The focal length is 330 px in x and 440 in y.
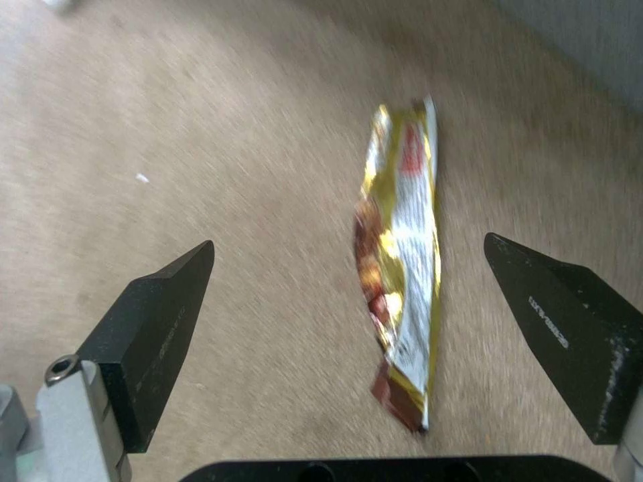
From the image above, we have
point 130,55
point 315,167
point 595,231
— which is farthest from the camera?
point 130,55

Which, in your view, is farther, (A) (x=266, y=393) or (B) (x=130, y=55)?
(B) (x=130, y=55)

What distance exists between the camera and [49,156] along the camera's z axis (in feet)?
1.457

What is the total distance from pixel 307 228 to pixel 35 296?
1.114ft

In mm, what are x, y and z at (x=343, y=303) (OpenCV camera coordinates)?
(18, 41, 287)

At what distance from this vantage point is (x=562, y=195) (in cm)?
25.8

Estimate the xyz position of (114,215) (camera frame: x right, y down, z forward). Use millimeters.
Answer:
(-248, -23, 382)

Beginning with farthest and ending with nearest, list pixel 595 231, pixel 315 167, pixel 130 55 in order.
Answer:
pixel 130 55 > pixel 315 167 > pixel 595 231

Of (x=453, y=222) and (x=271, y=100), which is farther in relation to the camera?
(x=271, y=100)

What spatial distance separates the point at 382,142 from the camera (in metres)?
0.297

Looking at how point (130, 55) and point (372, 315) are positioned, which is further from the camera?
point (130, 55)

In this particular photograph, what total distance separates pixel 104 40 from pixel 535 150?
1.894 ft

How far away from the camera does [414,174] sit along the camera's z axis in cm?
28.2

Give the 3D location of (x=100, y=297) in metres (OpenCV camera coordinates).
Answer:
(-0.248, 0.047, 0.357)

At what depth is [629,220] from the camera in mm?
241

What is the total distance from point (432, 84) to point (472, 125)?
52 mm

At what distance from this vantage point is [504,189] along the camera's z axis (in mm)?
272

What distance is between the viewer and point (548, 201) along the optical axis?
0.260m

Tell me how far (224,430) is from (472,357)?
21.2 cm

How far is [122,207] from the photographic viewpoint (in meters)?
0.382

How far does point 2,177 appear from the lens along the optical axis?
0.459 metres

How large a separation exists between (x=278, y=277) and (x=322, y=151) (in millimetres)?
107

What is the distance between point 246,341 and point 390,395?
135mm
